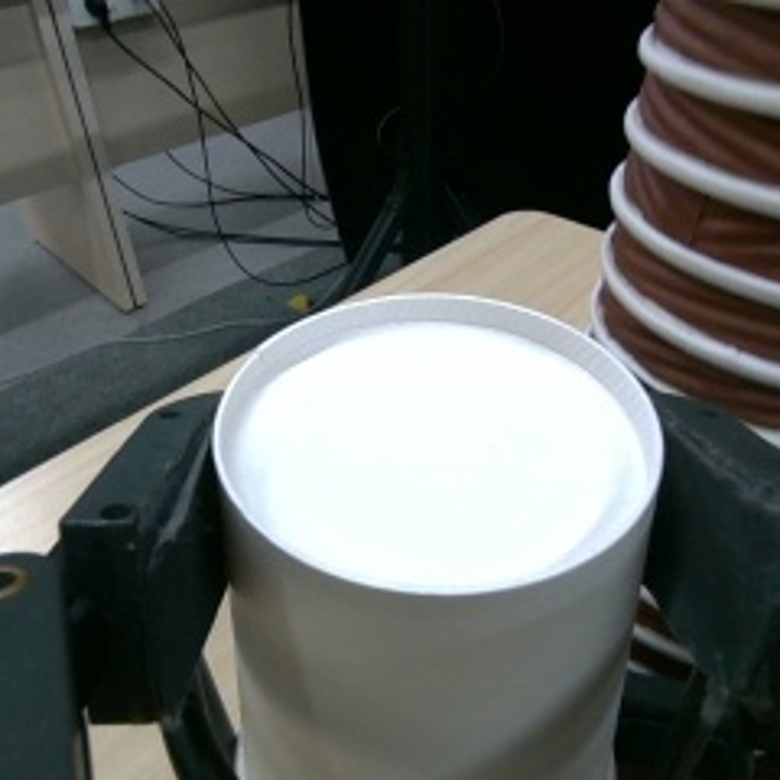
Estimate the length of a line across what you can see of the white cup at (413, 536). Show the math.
Actual size ~ 4.8 cm
Edges: (225, 536), (645, 536)
Apparent size = 645 - 225 = 420 px
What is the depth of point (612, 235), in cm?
15.2
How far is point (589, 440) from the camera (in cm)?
9.0
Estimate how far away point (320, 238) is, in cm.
180.5
